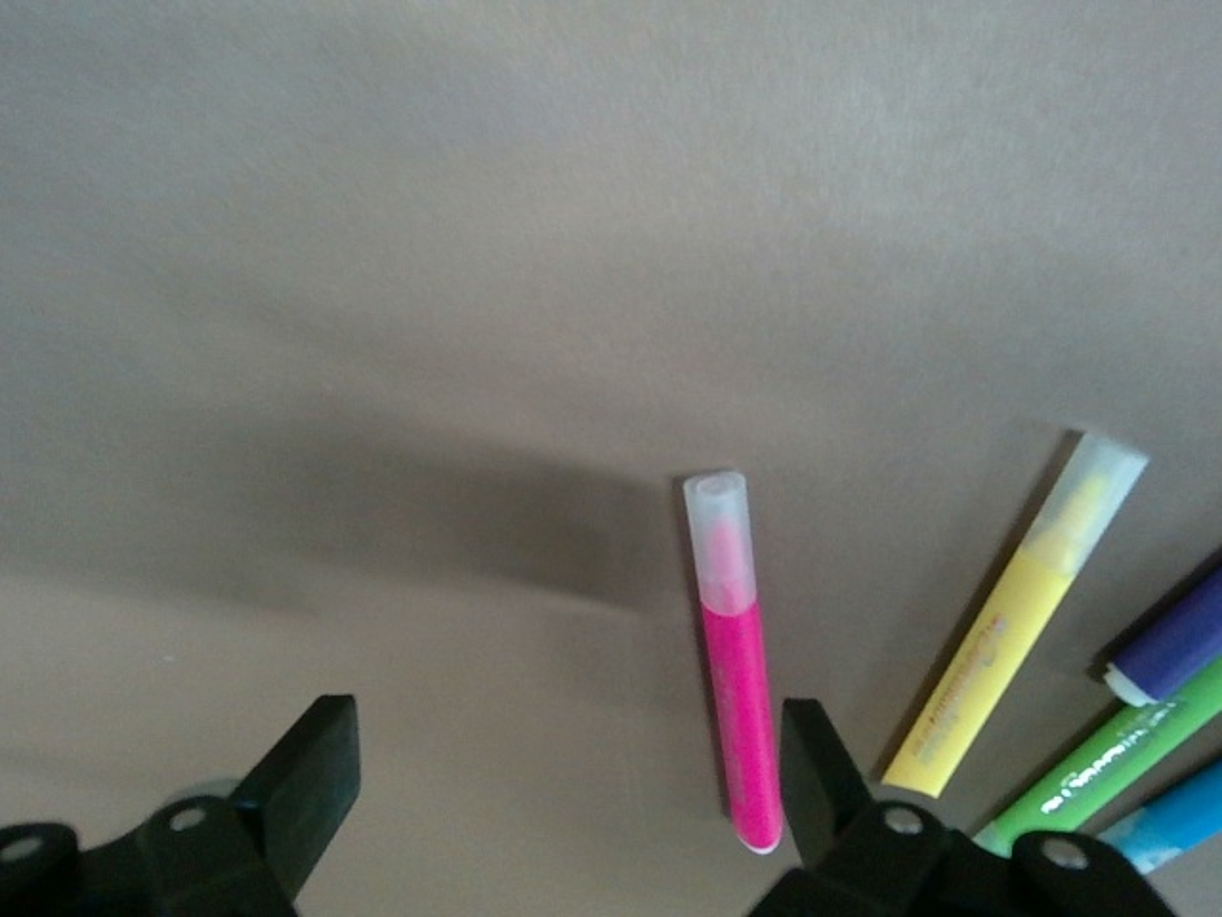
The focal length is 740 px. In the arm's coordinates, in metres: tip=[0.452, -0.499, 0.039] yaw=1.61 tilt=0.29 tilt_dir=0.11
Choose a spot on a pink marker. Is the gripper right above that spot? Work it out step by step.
Pink marker: pixel (715, 497)
Spot straight below the gripper: (575, 628)
Error right in the picture ≈ 0.036 m
Error up in the picture ≈ 0.043 m
Picture right, in the arm's axes = (cos(yaw), sin(yaw)) = (cos(1.61), sin(1.61)) = (-0.039, 0.999)
Picture up, in the arm's axes = (-sin(yaw), cos(yaw)) = (-0.999, -0.039)
Move = error right · picture right + error up · picture up = 0.036 · (-0.039, 0.999) + 0.043 · (-0.999, -0.039) = (-0.044, 0.034) m
New position = tip + move = (0.452, -0.499) + (-0.044, 0.034) = (0.408, -0.465) m
Distance to move = √((-0.044)² + 0.034²) = 0.056 m
Lined up (within 0.02 m)? 0.056 ≥ 0.02, so no
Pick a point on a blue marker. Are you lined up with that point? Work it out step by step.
Blue marker: pixel (1180, 820)
Spot straight below the gripper: (575, 628)
Error right in the picture ≈ 0.192 m
Error up in the picture ≈ -0.080 m
Picture right, in the arm's axes = (cos(yaw), sin(yaw)) = (cos(1.61), sin(1.61)) = (-0.039, 0.999)
Picture up, in the arm's axes = (-sin(yaw), cos(yaw)) = (-0.999, -0.039)
Move = error right · picture right + error up · picture up = 0.192 · (-0.039, 0.999) + (-0.080) · (-0.999, -0.039) = (0.072, 0.195) m
New position = tip + move = (0.452, -0.499) + (0.072, 0.195) = (0.524, -0.304) m
Distance to move = √(0.072² + 0.195²) = 0.208 m
Lined up (within 0.02 m)? 0.208 ≥ 0.02, so no
